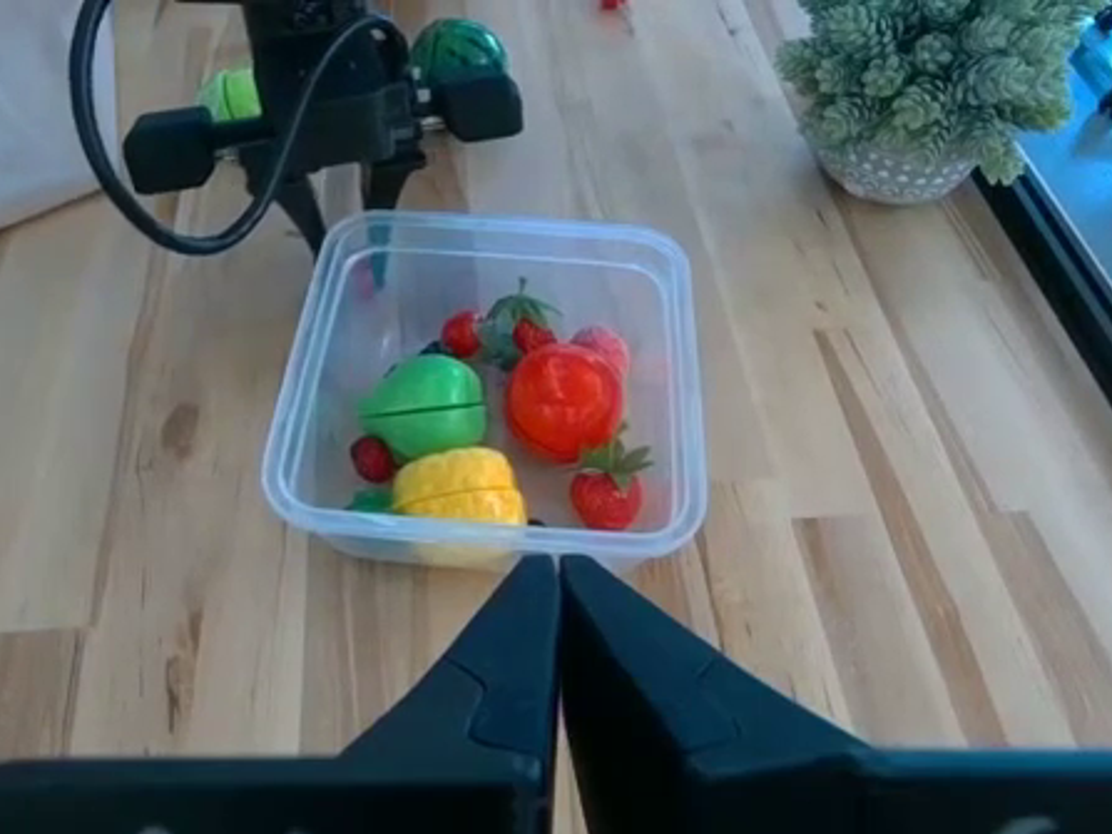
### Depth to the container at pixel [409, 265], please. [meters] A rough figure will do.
0.40 meters

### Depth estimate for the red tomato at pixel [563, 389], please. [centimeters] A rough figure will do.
36 centimeters

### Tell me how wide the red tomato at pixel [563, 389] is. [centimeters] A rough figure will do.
5 centimeters

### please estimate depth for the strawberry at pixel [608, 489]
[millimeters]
358 millimeters

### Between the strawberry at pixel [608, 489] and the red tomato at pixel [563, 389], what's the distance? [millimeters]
48 millimeters

